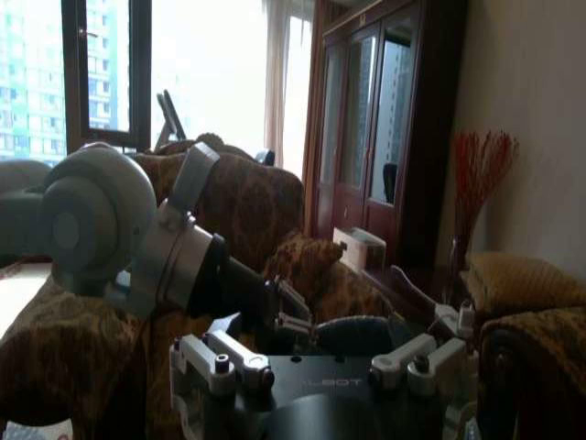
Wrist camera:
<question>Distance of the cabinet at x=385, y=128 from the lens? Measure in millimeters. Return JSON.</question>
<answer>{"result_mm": 2500}</answer>
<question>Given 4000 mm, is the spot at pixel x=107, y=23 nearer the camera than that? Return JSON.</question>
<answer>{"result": true}</answer>
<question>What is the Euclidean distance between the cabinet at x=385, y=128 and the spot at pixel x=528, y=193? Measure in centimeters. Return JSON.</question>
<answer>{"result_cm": 106.4}</answer>
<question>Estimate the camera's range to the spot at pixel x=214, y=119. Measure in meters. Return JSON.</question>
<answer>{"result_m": 3.245}</answer>
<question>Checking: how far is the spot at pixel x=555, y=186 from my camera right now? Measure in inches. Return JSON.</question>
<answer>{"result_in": 68.0}</answer>
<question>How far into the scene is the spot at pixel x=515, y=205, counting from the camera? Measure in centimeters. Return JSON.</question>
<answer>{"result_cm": 192.7}</answer>
